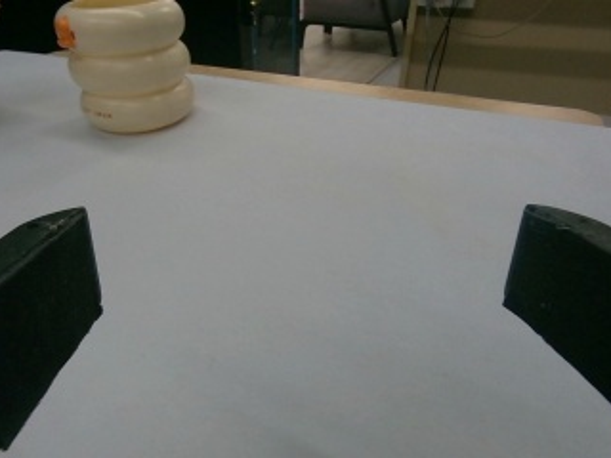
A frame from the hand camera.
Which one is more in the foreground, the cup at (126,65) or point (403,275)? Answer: Point (403,275).
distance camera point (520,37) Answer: About 131.3 centimetres.
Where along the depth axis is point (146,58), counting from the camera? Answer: About 32.3 centimetres.
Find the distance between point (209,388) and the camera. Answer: About 15.9 centimetres.
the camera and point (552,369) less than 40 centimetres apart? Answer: Yes.
